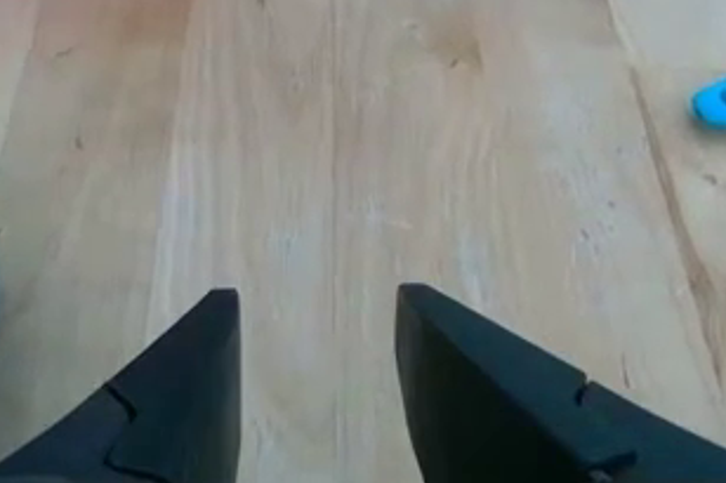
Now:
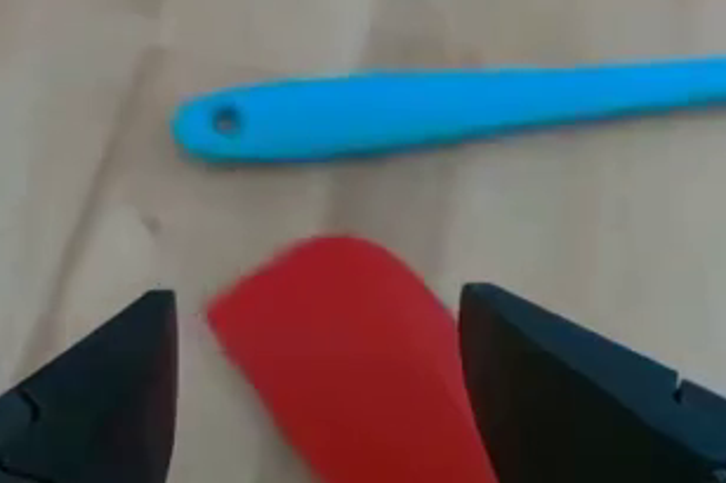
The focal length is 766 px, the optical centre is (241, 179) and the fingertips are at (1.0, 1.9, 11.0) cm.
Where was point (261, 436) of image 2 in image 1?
out of view
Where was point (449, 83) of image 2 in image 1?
out of view
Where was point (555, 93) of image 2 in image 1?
out of view
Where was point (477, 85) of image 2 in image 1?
out of view
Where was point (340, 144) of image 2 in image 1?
out of view
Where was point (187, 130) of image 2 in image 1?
[707, 111]
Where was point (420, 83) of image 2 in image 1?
out of view
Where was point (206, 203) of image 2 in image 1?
out of view
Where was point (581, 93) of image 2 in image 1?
out of view
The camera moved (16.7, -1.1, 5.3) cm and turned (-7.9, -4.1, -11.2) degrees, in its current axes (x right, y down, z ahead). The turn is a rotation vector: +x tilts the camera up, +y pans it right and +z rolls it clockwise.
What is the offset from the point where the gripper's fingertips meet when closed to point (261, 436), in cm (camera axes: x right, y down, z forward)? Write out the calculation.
Same point in image 1: out of view, so can't triangulate
Depth by eye ≈ 13.7 cm
Right of the camera = (x - centre x) * depth / focal length = (261 - 241) * 13.7 / 766 = 0.4 cm
Down from the camera = (y - centre y) * depth / focal length = (436 - 179) * 13.7 / 766 = 4.6 cm
From the fingertips = (right, down, depth) - fingertips = (0.4, 4.6, 13.7) - (1.0, 1.9, 11.0) = (-0.6, 2.7, 2.7) cm
Between the fingers? no
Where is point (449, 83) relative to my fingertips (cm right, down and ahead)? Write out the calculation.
Same point in image 1: out of view, so can't triangulate
Depth by eye ≈ 16.1 cm
Right of the camera = (x - centre x) * depth / focal length = (449 - 241) * 16.1 / 766 = 4.4 cm
Down from the camera = (y - centre y) * depth / focal length = (83 - 179) * 16.1 / 766 = -2.0 cm
From the fingertips = (right, down, depth) - fingertips = (4.4, -2.0, 16.1) - (1.0, 1.9, 11.0) = (3.4, -3.9, 5.1) cm
Between the fingers? no
